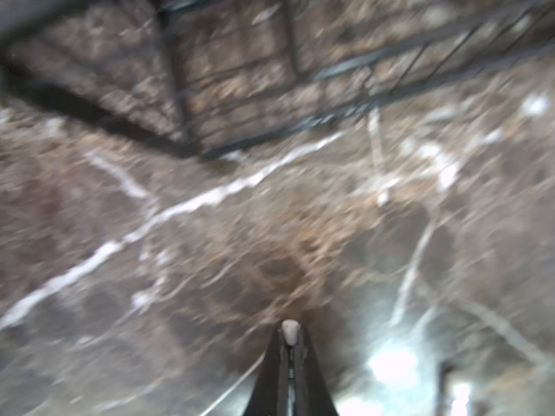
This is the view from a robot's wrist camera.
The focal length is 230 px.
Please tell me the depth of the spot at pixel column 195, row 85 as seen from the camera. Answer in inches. Approximately 4.0 inches.
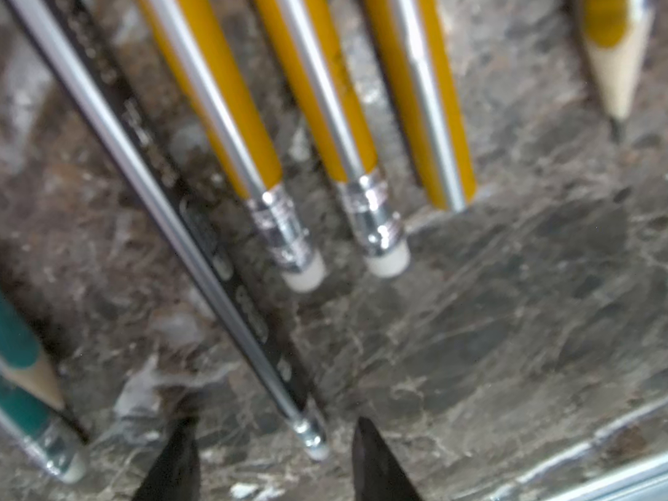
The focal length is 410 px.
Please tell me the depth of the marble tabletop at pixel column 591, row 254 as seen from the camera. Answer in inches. Approximately 3.4 inches.
